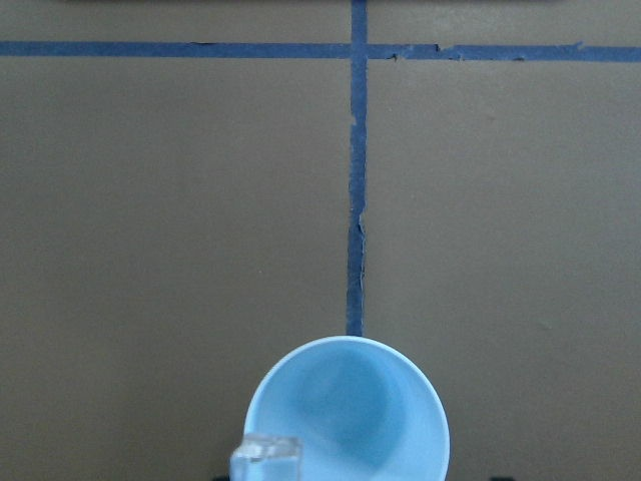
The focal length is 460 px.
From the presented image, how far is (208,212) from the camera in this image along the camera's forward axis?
0.894 ft

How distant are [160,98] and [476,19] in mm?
200

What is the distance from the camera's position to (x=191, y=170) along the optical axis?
276 millimetres

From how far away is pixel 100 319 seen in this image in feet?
0.869

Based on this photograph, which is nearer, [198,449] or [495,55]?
[198,449]

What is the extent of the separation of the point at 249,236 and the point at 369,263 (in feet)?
0.232

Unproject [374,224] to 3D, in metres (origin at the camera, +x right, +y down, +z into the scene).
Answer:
(0.030, -0.008, 0.269)

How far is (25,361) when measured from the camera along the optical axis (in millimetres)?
262

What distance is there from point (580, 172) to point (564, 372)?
115 mm

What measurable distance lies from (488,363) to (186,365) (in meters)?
0.168

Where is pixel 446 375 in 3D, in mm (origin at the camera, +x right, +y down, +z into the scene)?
(69, 76, 257)

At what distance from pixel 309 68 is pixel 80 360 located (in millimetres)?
217

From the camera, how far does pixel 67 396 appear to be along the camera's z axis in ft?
0.850

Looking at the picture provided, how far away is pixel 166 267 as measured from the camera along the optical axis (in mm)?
268

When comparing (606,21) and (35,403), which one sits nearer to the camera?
(35,403)

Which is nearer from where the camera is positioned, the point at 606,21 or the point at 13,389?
the point at 13,389

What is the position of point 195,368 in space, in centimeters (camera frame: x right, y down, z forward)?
(-7.1, 7.3, 26.0)

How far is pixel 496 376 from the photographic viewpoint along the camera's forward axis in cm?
25.6

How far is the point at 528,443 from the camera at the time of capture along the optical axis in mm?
251

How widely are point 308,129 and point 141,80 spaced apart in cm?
10.8

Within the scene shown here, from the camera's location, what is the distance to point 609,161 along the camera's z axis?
0.272m
